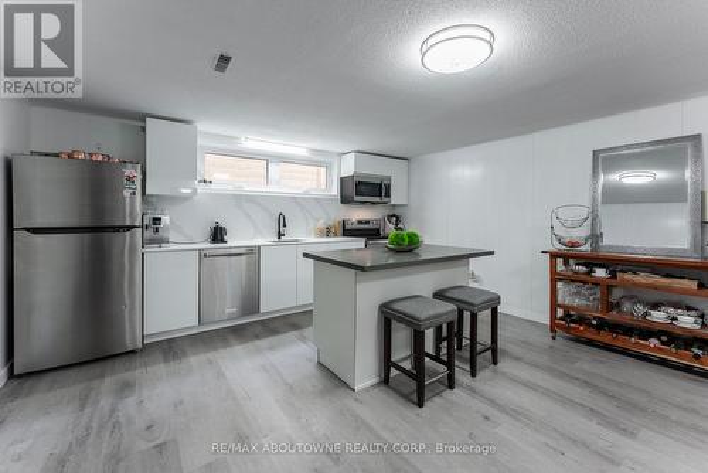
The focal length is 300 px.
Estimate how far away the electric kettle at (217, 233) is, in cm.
363.3
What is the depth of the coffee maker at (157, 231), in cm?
318.8
